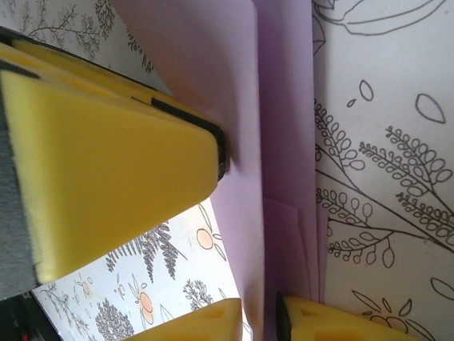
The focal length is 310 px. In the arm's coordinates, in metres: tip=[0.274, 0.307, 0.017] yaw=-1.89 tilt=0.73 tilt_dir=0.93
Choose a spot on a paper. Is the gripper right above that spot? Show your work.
Paper: pixel (412, 86)
Going straight down, the gripper lands at: (262, 310)
Error right in the image ≈ 0.036 m
Error up in the image ≈ 0.061 m
Image right, in the arm's axes = (cos(yaw), sin(yaw)) = (cos(-1.89), sin(-1.89)) = (-0.314, -0.949)
Image up, in the arm's axes = (-sin(yaw), cos(yaw)) = (0.949, -0.314)
Move = error right × image right + error up × image up = 0.036 × (-0.314, -0.949) + 0.061 × (0.949, -0.314) = (0.047, -0.053) m
Goal = tip + move = (0.274, 0.307) + (0.047, -0.053) = (0.321, 0.254) m
Distance to move = √(0.047² + (-0.053)²) = 0.071 m
Lined up (within 0.02 m)? 0.071 ≥ 0.02, so no
